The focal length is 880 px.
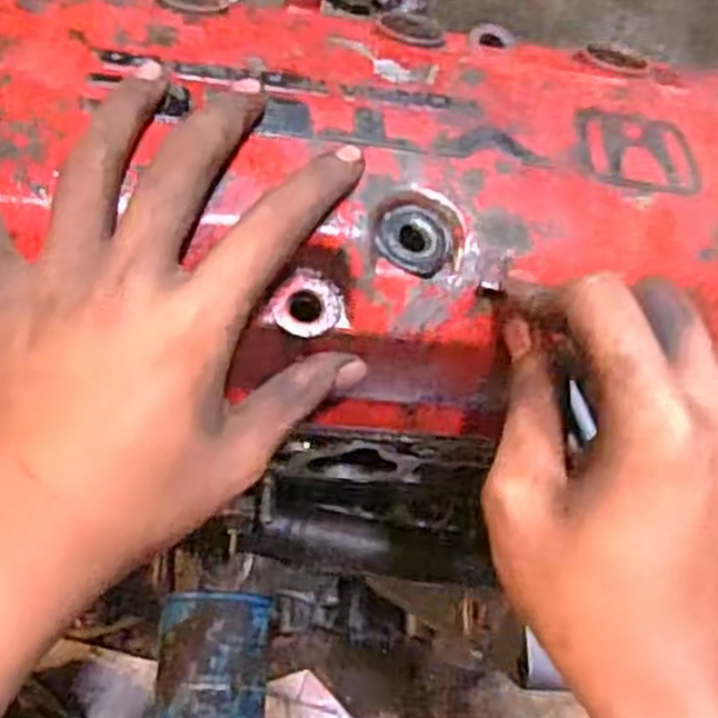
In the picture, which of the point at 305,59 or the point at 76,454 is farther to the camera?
the point at 305,59

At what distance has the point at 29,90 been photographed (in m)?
0.29

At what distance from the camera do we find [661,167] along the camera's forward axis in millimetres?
347

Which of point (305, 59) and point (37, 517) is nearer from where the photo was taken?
point (37, 517)

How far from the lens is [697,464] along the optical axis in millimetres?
248

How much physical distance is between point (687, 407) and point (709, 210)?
0.12 metres

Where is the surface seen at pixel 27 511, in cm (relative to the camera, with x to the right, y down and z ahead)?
(-9.6, 4.4, 24.6)

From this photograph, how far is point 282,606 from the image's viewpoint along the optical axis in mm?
665

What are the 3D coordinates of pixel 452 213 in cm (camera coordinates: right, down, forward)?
(3.2, -5.1, 31.2)

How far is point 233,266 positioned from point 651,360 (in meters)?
0.12

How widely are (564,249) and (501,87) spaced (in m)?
0.08

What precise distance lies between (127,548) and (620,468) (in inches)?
5.63

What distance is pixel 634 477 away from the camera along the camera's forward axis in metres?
0.25

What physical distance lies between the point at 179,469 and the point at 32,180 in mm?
105

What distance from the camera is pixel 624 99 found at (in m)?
0.37

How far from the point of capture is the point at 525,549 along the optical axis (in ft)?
0.89

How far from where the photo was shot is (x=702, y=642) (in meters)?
0.26

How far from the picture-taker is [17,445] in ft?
0.83

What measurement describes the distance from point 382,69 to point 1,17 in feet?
0.47

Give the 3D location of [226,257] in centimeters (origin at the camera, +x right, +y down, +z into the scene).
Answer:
(-4.1, -3.1, 26.3)
